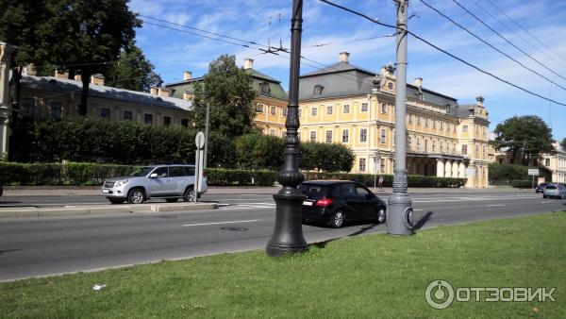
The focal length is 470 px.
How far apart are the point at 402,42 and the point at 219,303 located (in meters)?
9.29

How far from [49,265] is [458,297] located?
253 inches

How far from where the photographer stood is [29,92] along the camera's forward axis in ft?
168

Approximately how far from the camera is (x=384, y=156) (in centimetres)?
7238

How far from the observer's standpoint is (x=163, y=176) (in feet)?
68.1

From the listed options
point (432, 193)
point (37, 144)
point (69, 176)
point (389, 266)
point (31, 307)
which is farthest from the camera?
point (432, 193)

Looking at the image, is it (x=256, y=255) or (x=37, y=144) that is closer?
(x=256, y=255)

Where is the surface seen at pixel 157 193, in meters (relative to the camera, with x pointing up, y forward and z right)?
(-1.48, 20.42, -5.41)

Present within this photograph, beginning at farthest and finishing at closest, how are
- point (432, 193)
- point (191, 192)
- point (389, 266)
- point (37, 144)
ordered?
point (432, 193)
point (37, 144)
point (191, 192)
point (389, 266)

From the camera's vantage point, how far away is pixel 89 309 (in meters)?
4.99

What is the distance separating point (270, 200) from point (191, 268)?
1983 centimetres

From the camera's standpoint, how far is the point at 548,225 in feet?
48.0

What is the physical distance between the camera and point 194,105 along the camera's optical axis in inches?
2361

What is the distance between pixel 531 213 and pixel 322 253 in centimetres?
1808

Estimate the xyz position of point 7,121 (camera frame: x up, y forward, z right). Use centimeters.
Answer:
(304, 3784, -2198)

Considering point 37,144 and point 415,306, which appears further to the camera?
point 37,144

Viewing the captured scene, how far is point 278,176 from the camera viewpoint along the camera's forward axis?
846 centimetres

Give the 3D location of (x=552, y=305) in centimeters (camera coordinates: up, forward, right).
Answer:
(-167, 545, 309)

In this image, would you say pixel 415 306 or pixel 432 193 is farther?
pixel 432 193

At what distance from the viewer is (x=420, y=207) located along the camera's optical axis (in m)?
24.6

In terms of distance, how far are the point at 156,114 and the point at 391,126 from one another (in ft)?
120

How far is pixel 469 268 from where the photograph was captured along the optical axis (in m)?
7.33

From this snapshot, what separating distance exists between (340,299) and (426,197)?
33.2 metres
